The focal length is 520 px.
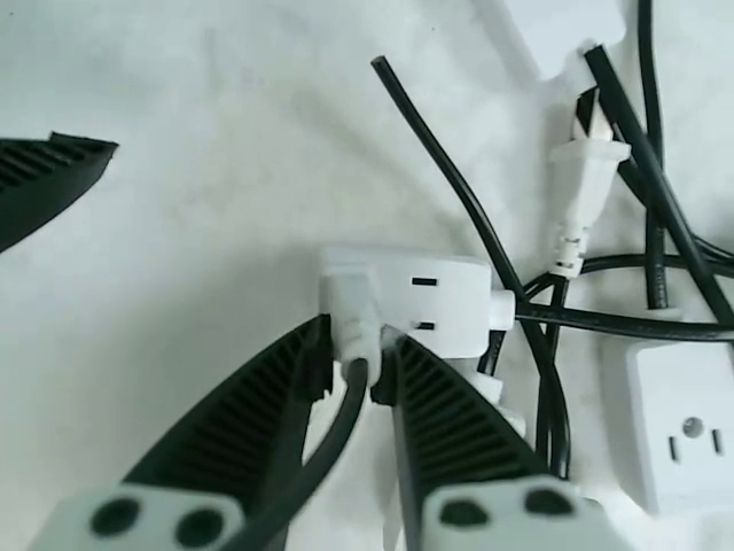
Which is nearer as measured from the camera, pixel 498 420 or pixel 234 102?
pixel 498 420

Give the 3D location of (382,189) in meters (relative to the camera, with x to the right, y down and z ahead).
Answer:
(0.002, -0.025, 0.151)

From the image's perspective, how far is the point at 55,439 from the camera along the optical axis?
0.153 meters

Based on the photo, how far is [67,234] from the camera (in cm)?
15.1

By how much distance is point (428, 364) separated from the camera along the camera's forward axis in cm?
11.7

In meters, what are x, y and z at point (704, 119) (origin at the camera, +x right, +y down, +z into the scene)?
(0.095, -0.045, 0.151)

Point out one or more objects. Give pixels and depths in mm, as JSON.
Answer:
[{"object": "white outlet block", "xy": [442, 301], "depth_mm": 140}, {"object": "white two-prong plug", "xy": [353, 308], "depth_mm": 129}]

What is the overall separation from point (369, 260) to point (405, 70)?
0.057 m

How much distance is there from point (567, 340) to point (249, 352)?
94mm

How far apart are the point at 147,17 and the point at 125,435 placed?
0.122 metres

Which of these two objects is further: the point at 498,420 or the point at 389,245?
the point at 389,245

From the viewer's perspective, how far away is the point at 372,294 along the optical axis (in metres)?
0.137

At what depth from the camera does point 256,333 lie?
152 millimetres

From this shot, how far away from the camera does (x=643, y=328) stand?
0.446ft

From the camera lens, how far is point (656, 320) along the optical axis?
13.7 cm

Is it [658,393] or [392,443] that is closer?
[658,393]

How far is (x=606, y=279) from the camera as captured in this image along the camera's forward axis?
152 millimetres

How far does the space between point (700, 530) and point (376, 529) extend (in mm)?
97
